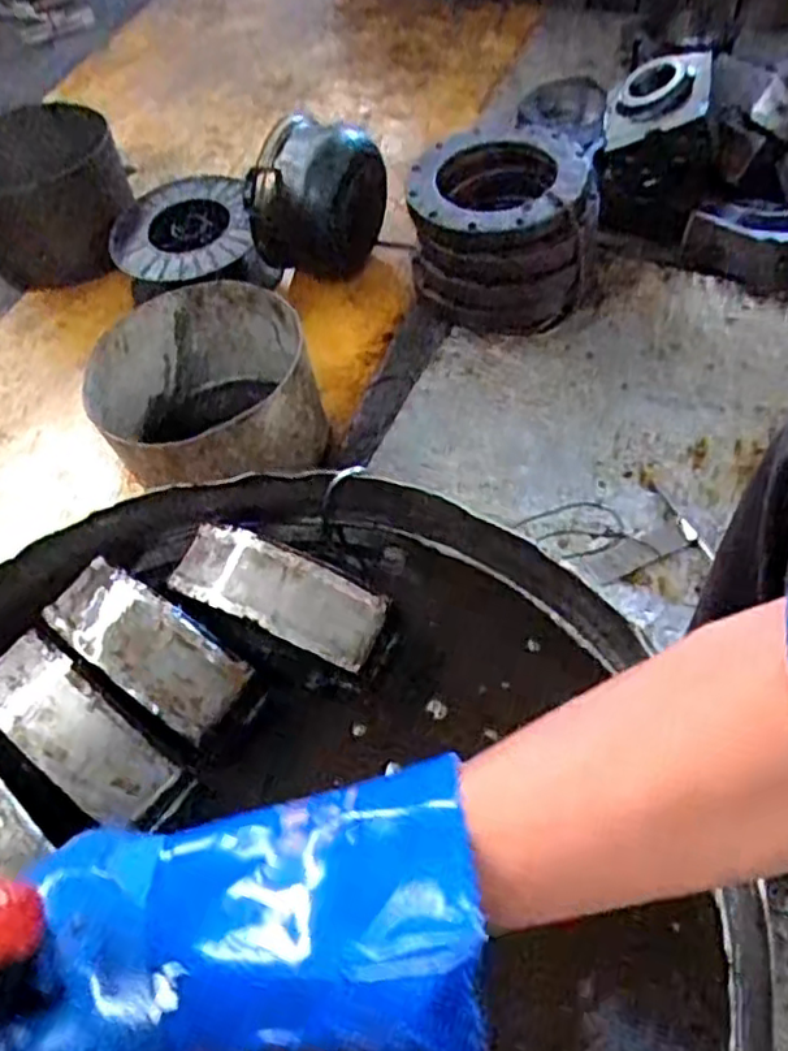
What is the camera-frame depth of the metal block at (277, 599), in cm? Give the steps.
Opposite edges: (187, 549), (377, 638)
Actual span across the view ≈ 14.7 cm
Span in pixels = √((377 - 187)² + (638 - 549)²) = 210 px
Focal length ≈ 810 px
Distance from the camera = focal length × actual span / span in pixels = 810 × 14.7 / 210 = 56.7 cm
